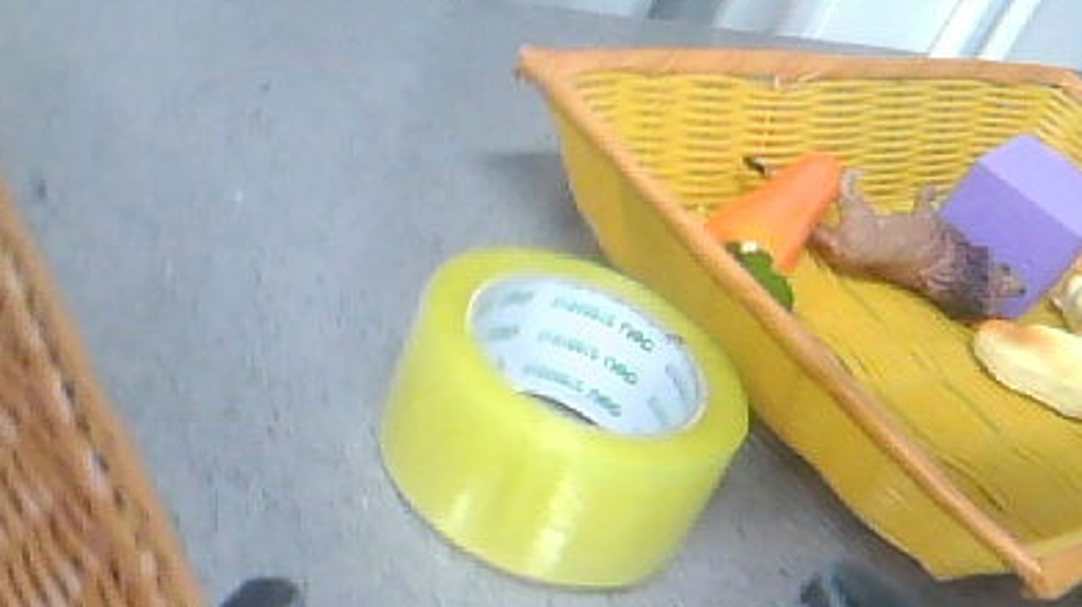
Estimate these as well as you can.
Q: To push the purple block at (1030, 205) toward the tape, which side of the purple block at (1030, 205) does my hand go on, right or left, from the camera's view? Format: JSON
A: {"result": "right"}
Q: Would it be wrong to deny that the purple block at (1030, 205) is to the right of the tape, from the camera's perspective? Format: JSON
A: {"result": "yes"}
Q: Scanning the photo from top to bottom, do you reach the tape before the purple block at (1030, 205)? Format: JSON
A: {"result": "no"}
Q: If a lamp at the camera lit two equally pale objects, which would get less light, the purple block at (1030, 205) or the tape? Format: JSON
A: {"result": "the purple block"}
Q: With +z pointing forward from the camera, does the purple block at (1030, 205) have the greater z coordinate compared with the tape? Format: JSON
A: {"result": "yes"}
